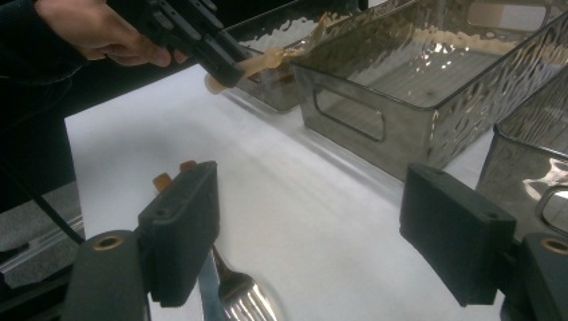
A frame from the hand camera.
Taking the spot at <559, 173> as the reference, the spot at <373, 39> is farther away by 20.2 centimeters.
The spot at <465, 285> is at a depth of 7.3 centimeters.
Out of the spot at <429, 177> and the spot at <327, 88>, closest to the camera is the spot at <429, 177>.
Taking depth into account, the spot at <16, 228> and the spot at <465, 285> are 172.2 centimeters apart.
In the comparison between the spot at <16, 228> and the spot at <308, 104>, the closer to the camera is the spot at <308, 104>.
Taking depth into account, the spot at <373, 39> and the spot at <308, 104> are 12.3 centimeters apart.
